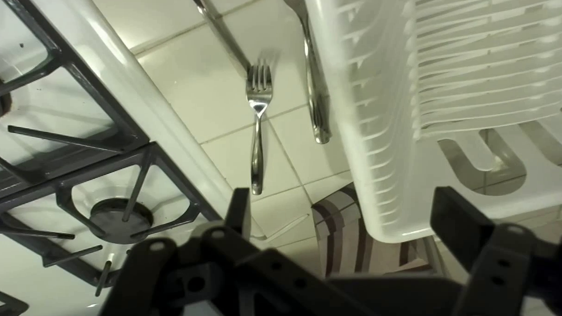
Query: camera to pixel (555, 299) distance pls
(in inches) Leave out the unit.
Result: 4.5
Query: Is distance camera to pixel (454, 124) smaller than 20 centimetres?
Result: No.
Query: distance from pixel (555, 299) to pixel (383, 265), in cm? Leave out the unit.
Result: 23.1
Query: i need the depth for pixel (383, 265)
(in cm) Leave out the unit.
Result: 33.7
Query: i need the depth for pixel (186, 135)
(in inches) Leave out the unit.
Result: 14.5
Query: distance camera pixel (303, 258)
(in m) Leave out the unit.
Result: 0.545
